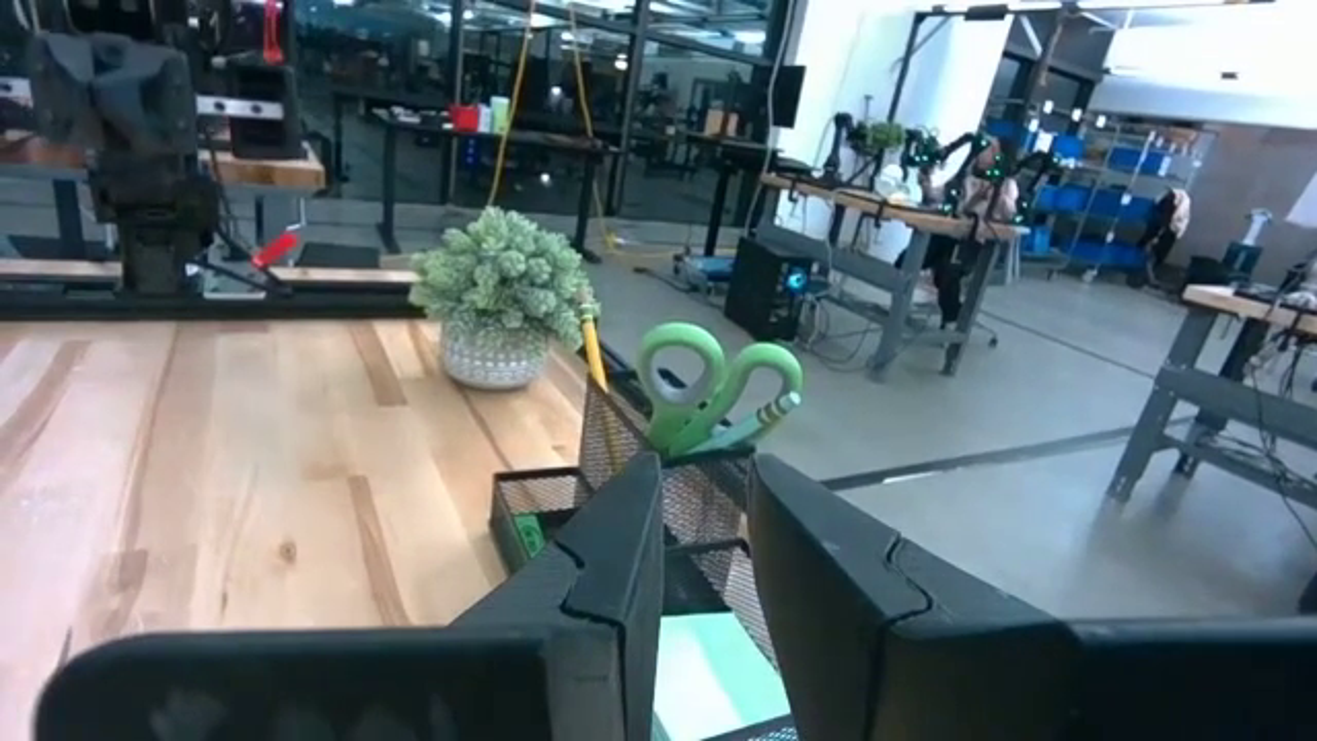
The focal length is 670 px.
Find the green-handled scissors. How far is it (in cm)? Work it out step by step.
Position in the image: (692, 408)
Edges: (684, 324), (729, 410)
Size in the image = sqrt((729 - 684)**2 + (410 - 324)**2) = 97 px
Actual size ~ 4.6 cm
Depth = focal length * actual size / size in the image = 670 * 4.6 / 97 = 31.8 cm
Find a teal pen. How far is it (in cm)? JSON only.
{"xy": [774, 410], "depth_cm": 29.8}
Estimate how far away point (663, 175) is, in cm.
495.9
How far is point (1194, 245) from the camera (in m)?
5.013
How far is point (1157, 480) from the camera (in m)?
2.769
